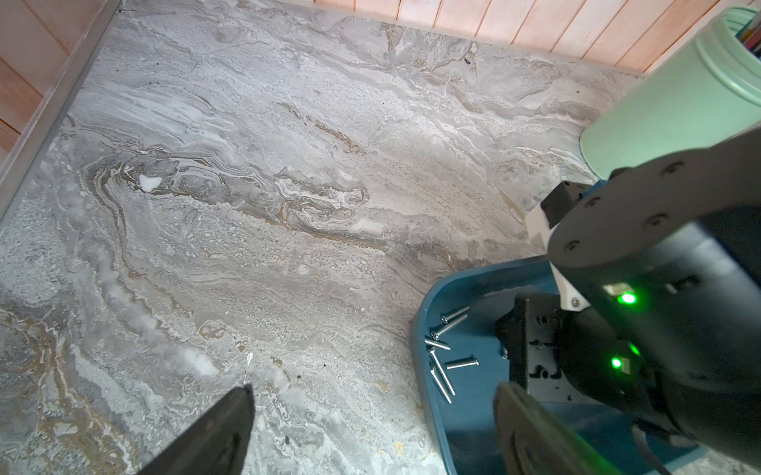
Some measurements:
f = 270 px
**Question:** Euclidean distance, fingertips → the pale green cup near (680, 102)? Tell me briefly.
**Answer:** 41.0 centimetres away.

